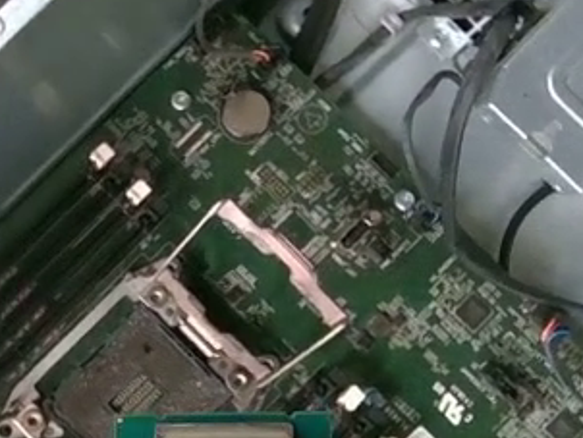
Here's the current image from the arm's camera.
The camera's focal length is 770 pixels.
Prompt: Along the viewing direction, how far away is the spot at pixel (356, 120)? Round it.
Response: 34 centimeters

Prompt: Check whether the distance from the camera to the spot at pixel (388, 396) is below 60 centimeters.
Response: Yes

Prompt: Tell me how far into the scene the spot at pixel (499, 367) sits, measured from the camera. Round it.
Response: 32 centimeters

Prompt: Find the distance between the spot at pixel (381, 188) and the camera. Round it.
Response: 32 centimeters

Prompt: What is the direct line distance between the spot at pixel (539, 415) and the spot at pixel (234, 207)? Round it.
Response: 15 centimeters

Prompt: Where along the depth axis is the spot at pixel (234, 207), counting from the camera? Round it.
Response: 31 centimeters

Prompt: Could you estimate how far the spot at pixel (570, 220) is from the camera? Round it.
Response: 34 centimeters

